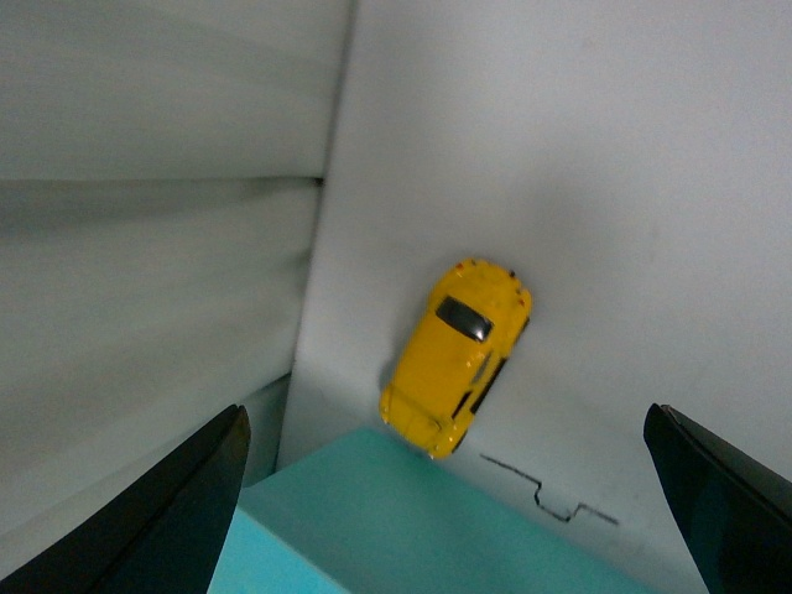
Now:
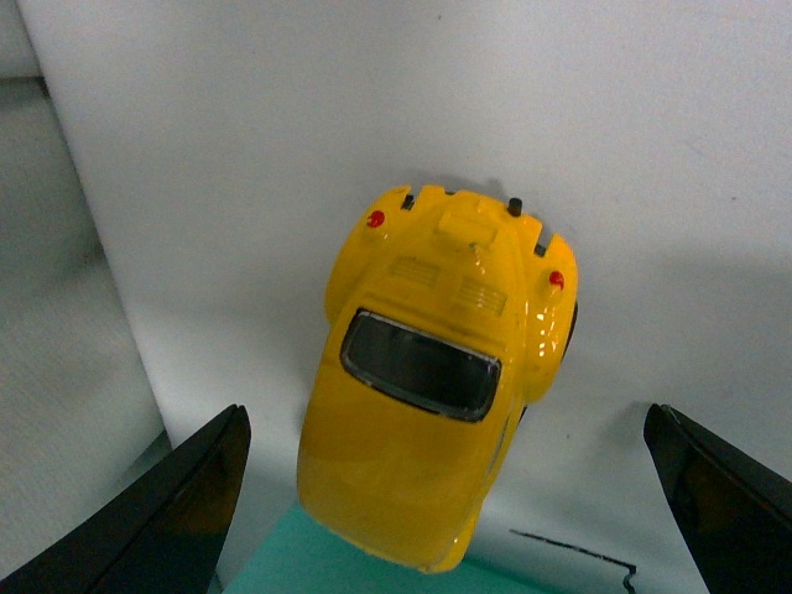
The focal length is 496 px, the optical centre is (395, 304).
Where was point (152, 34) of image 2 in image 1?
[386, 177]
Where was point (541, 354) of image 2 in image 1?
[509, 330]
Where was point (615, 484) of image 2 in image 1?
[536, 425]
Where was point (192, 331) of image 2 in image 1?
[342, 310]
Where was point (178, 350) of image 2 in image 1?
[328, 321]
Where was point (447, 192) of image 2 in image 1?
[488, 263]
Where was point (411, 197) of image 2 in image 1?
[474, 262]
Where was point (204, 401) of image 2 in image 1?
[328, 354]
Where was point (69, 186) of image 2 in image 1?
[308, 226]
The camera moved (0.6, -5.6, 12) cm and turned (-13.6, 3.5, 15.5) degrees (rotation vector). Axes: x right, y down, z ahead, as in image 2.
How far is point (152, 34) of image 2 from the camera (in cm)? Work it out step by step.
Same point in image 1: (386, 177)
Lens distortion: small
Without the rotation = (386, 177) rotated by (13.6, -3.5, -15.5) degrees = (300, 54)
Shift in x = 300 − 152 = 148 px
Pixels from centre = 300 − 395 = -95 px
Depth = (focal length × move right − pixels from centre × move ahead) ÷ shift = (496 × 0.6 − (-95) × 12) ÷ 148 = (297.6 − (-1140)) ÷ 148 = 1437.6 ÷ 148 = 9.7 cm
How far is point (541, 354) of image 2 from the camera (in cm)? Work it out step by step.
Same point in image 1: (509, 330)
Lens distortion: small
Without the rotation = (509, 330) rotated by (13.6, -3.5, -15.5) degrees = (467, 185)
Shift in y = 185 − 354 = -169 px
Pixels from centre = 185 − 304 = -119 px
Depth = (focal length × move down − pixels from centre × move ahead) ÷ shift = (496 × (-5.6) − (-119) × 12) ÷ (-169) = (-2777.6 − (-1428)) ÷ (-169) = -1349.6 ÷ (-169) = 8.0 cm
